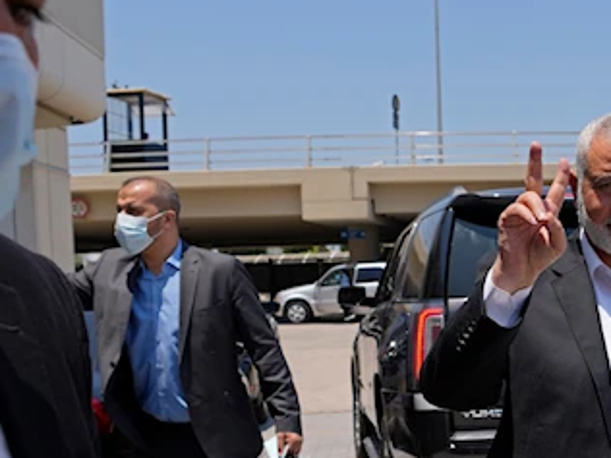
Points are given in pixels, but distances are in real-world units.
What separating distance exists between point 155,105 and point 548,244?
29.2 m

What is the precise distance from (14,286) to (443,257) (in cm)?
362

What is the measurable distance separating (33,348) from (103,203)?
91.3ft

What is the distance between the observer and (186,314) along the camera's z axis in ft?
13.8

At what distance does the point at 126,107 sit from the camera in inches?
1192

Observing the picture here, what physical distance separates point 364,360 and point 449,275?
7.80ft

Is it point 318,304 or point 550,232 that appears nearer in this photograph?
point 550,232

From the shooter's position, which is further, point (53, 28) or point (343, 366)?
point (343, 366)

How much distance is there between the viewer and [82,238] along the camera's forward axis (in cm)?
3828

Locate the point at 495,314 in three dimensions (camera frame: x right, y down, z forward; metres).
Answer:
(0.52, 0.23, 2.58)

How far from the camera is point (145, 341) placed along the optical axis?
4.24 meters

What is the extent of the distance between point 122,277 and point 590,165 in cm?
232

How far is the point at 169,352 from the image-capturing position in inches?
165

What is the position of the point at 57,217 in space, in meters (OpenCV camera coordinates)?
(-2.76, -0.13, 10.46)

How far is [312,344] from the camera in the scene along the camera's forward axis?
822 inches

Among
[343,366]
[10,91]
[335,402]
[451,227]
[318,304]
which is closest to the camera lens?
[10,91]

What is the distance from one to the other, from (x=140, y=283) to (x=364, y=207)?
2358 centimetres

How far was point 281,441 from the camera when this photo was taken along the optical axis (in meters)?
4.44

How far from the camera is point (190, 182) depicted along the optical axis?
28.1 m

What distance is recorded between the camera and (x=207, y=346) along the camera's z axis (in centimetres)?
416

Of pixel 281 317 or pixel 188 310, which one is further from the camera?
pixel 281 317

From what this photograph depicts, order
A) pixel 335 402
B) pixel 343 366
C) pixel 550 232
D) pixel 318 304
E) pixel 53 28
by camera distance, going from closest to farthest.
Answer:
pixel 550 232 → pixel 53 28 → pixel 335 402 → pixel 343 366 → pixel 318 304

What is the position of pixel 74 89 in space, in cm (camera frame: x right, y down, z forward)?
(-204, -123, 835)
